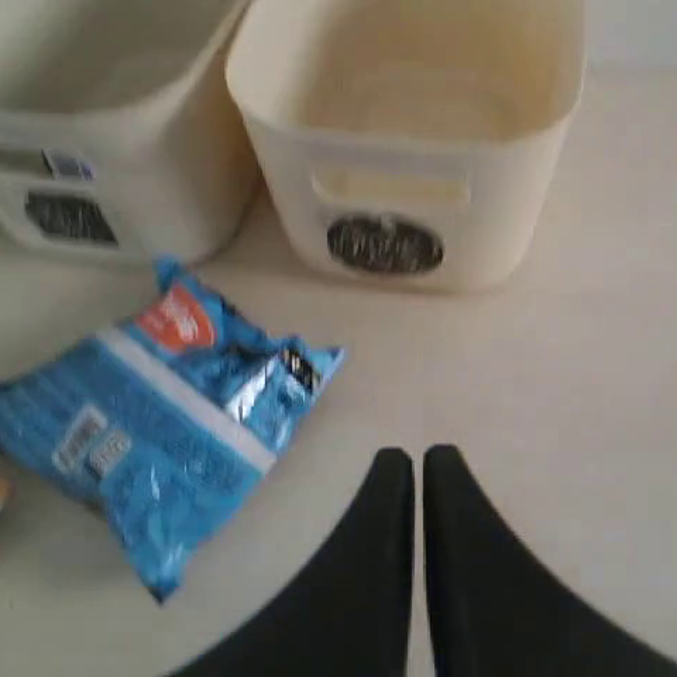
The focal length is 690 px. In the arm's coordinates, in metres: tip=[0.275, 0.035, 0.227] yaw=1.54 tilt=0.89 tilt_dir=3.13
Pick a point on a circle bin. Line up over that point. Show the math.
Circle bin: pixel (409, 120)
Going straight down, the gripper lands at: (418, 639)
Error right in the picture ≈ -0.012 m
Error up in the picture ≈ 0.359 m
Picture right, in the arm's axes = (cos(yaw), sin(yaw)) = (cos(1.54), sin(1.54)) = (0.031, 1.000)
Picture up, in the arm's axes = (-sin(yaw), cos(yaw)) = (-1.000, 0.031)
Move = error right × picture right + error up × picture up = -0.012 × (0.031, 1.000) + 0.359 × (-1.000, 0.031) = (-0.359, -0.001) m
Target = tip + move = (0.275, 0.035) + (-0.359, -0.001) = (-0.084, 0.034) m
Distance to move = √((-0.359)² + (-0.001)²) = 0.359 m
Lined up before the move (within 0.02 m)? 0.359 ≥ 0.02, so no
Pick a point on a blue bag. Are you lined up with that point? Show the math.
Blue bag: pixel (164, 416)
Going straight down, the gripper lands at: (418, 639)
Error right in the picture ≈ -0.120 m
Error up in the picture ≈ 0.087 m
Picture right, in the arm's axes = (cos(yaw), sin(yaw)) = (cos(1.54), sin(1.54)) = (0.031, 1.000)
Picture up, in the arm's axes = (-sin(yaw), cos(yaw)) = (-1.000, 0.031)
Move = error right × picture right + error up × picture up = -0.120 × (0.031, 1.000) + 0.087 × (-1.000, 0.031) = (-0.091, -0.117) m
Target = tip + move = (0.275, 0.035) + (-0.091, -0.117) = (0.184, -0.082) m
Distance to move = √((-0.091)² + (-0.117)²) = 0.148 m
Lined up (within 0.02 m)? 0.148 ≥ 0.02, so no
